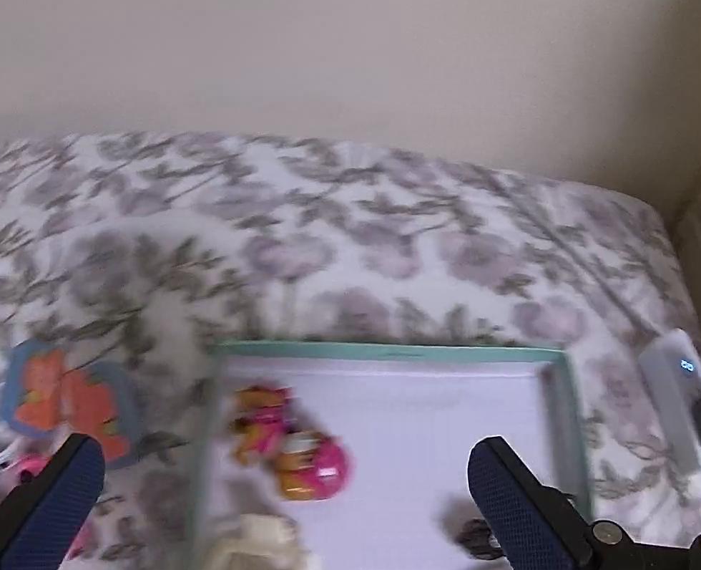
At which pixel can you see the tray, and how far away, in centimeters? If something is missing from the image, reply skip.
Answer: column 572, row 413, 25.5 cm
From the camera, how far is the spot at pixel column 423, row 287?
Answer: 33.1 cm
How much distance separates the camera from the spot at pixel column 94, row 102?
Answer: 41.5 cm
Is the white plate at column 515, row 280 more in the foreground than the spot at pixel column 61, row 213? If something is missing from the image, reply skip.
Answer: skip
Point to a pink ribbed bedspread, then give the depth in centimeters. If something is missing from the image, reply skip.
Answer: skip
